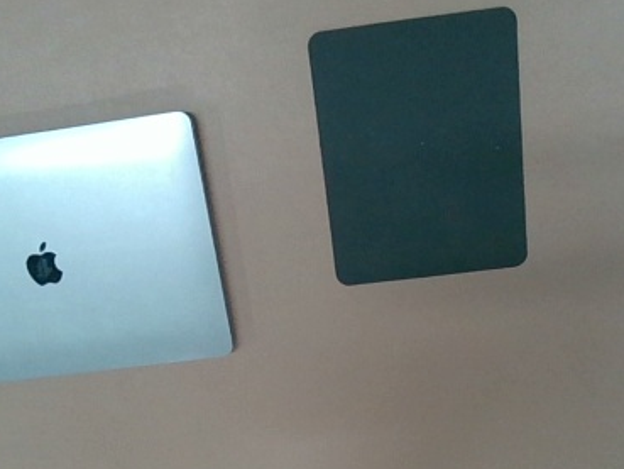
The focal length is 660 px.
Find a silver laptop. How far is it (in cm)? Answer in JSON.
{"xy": [36, 254], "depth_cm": 56.6}
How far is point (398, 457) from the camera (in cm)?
62.1
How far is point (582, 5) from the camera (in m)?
0.507
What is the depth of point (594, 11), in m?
0.508
